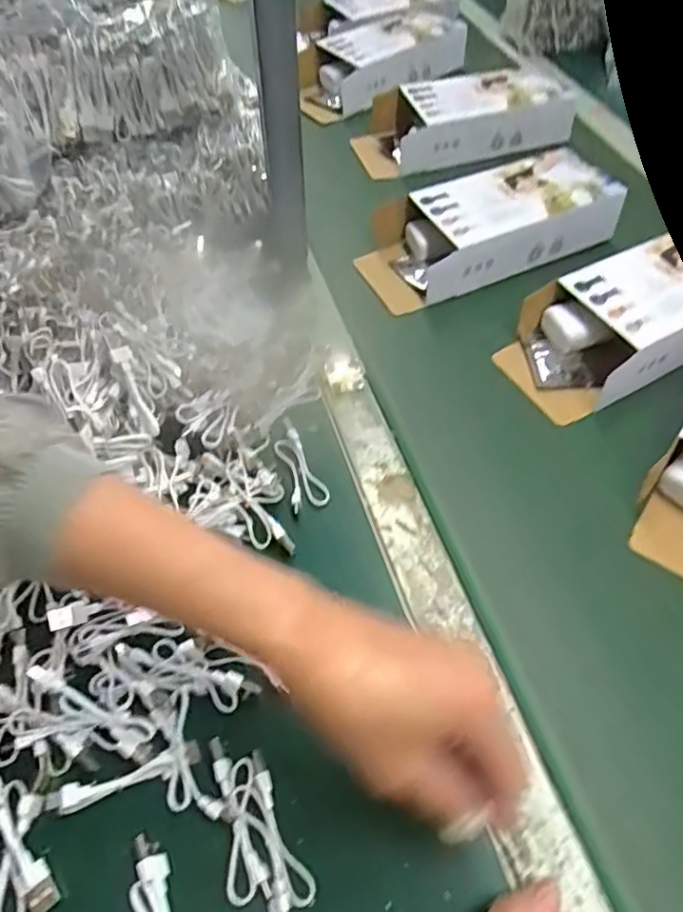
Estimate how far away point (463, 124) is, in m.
0.70
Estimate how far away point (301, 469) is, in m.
0.45
